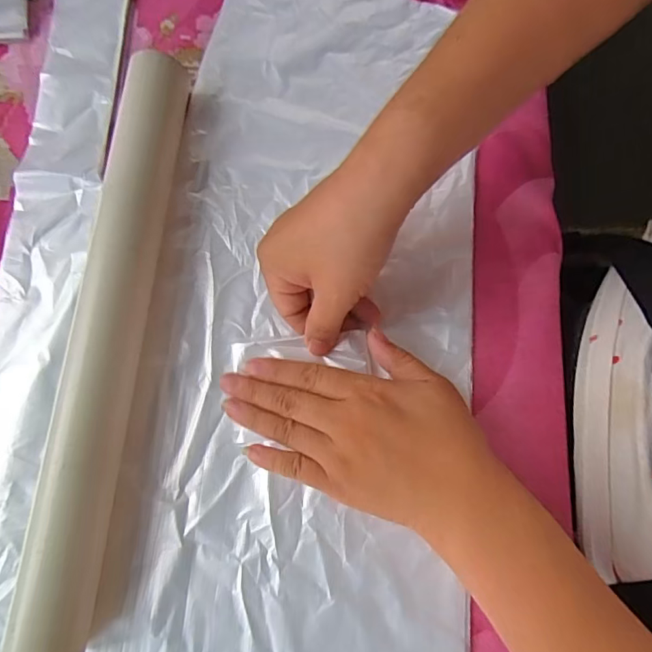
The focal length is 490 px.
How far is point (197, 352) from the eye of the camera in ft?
1.003

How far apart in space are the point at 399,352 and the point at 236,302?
0.362ft

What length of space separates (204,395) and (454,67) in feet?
0.725

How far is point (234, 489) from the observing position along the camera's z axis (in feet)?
0.933

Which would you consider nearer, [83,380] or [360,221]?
[360,221]

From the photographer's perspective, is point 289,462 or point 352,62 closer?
point 289,462

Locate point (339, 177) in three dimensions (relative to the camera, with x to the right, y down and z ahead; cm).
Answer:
(0.6, -7.3, 24.7)

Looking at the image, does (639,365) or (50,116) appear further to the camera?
(50,116)

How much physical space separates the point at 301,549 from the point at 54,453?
144 mm

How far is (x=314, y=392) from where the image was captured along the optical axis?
0.881ft

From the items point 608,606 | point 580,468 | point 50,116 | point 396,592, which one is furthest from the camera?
point 50,116

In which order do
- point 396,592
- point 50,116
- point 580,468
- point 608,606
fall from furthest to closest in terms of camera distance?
1. point 50,116
2. point 580,468
3. point 396,592
4. point 608,606

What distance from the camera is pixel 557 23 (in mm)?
236

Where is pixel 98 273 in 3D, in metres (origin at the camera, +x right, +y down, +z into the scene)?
(-0.130, -0.028, 0.281)

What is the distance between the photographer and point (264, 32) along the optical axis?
362mm

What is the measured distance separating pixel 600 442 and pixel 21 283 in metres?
0.375

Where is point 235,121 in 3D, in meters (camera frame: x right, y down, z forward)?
(-0.063, -0.140, 0.348)

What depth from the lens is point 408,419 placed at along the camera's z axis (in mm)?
248

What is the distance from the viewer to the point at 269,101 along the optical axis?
34.9 centimetres

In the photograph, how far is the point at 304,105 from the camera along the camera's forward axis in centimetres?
35.1

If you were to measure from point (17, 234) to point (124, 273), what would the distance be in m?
0.100

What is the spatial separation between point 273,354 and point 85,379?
0.106 m

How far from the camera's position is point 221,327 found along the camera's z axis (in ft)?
1.016
